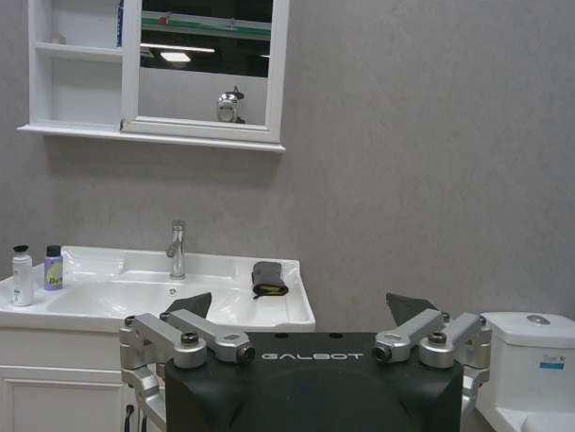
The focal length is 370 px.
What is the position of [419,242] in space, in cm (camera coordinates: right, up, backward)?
(46.4, -9.4, -129.9)

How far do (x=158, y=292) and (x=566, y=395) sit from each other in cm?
131.4

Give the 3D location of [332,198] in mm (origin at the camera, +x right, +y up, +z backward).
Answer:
(151, 56, -1243)

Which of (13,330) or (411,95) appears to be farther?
(411,95)

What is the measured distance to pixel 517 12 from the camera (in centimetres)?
121.4

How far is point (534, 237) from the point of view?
1.351m

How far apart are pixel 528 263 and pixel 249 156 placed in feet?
3.585

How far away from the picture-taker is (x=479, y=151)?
127.7cm

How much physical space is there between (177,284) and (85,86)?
65.6 centimetres

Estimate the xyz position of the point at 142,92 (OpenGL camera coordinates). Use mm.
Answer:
(-420, 357, -1048)

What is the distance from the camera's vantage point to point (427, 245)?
4.278 feet

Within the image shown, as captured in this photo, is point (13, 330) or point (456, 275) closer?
point (13, 330)

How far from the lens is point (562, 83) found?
4.210 ft

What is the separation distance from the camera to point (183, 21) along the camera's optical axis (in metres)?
1.022

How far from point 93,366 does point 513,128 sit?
57.29 inches

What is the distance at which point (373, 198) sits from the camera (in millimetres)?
1259

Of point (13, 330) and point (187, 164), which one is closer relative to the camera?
point (13, 330)

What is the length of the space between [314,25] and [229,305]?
2.870ft

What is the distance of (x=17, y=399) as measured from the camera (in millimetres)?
796

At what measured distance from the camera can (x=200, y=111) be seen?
1.085 m

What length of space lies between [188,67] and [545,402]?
1.502 meters
